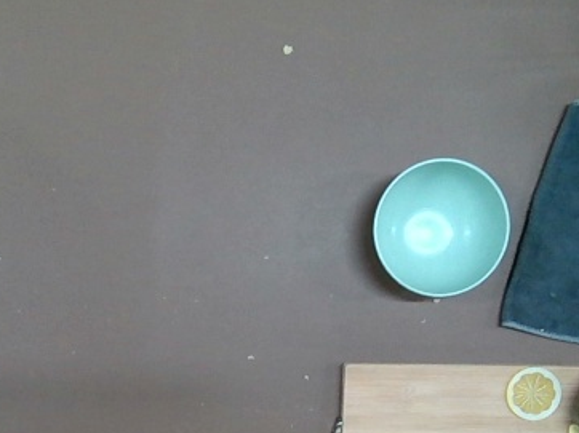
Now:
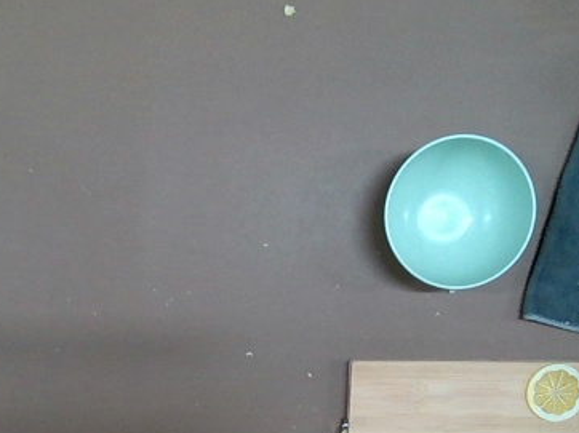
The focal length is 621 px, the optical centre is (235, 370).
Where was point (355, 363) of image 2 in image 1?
[348, 366]
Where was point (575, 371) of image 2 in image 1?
[550, 374]
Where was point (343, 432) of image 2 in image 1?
[337, 430]
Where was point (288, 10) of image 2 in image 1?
[287, 49]
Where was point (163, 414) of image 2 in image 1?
[171, 413]
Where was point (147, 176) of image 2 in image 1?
[160, 195]
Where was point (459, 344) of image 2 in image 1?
[444, 349]
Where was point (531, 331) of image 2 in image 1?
[509, 337]
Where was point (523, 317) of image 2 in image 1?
[502, 324]
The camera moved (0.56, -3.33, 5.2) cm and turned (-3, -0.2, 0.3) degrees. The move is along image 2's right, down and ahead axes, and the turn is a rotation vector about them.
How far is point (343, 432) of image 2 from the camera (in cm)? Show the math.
Same point in image 1: (337, 430)
Lens distortion: small
With the camera's turn undone = (337, 430) rotated by (3, 0.2, -0.3) degrees = (339, 397)
Shift in y = 397 - 432 = -35 px
Pixels from centre = 397 - 370 = 27 px
Depth = (focal length * move down - pixels from centre * move ahead) / shift = (621 * (-3.33) - 27 * 5.2) / (-35) = (-2067.93 - 140.4) / (-35) = -2208.33 / (-35) = 63.1 cm
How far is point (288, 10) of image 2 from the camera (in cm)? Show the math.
Same point in image 1: (287, 49)
Lens distortion: small
With the camera's turn undone = (287, 49) rotated by (3, 0.2, -0.3) degrees = (289, 6)
Shift in y = 6 - 10 = -4 px, too small to triangulate
Depth by eye ≈ 56.4 cm
